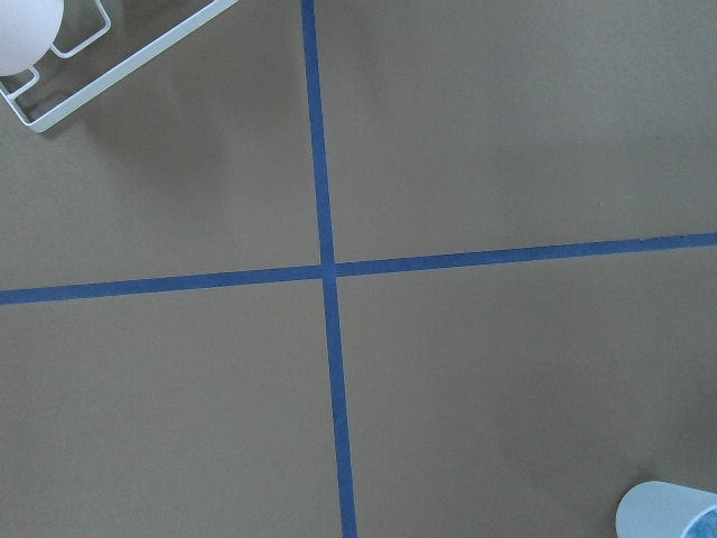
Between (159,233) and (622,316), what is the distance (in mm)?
343

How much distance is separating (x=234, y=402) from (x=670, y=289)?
32.9cm

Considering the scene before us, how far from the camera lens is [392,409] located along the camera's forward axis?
0.37m

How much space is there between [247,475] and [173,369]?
91 mm

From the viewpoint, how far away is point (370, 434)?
36.8 centimetres

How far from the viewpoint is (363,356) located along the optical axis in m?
0.37

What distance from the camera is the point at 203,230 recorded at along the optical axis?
380 millimetres

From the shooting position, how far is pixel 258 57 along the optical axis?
0.40 m

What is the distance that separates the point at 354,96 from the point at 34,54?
0.681ft

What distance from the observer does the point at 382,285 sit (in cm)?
38.0

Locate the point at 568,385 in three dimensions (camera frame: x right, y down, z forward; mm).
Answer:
(151, 81, 376)

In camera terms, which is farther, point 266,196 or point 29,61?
point 266,196

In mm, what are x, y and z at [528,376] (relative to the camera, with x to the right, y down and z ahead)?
(122, 75, 376)

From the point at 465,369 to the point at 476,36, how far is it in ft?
0.83

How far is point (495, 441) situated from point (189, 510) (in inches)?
8.61

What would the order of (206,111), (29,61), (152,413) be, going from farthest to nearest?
1. (206,111)
2. (152,413)
3. (29,61)

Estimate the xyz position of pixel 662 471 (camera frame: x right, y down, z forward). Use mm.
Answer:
(217, 142, 371)

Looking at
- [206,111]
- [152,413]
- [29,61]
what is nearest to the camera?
[29,61]

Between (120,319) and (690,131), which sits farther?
(690,131)

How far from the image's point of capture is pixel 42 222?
14.85 inches

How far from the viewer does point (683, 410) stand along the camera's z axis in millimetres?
376

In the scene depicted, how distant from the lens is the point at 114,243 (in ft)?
1.24

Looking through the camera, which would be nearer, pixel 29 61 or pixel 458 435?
pixel 29 61
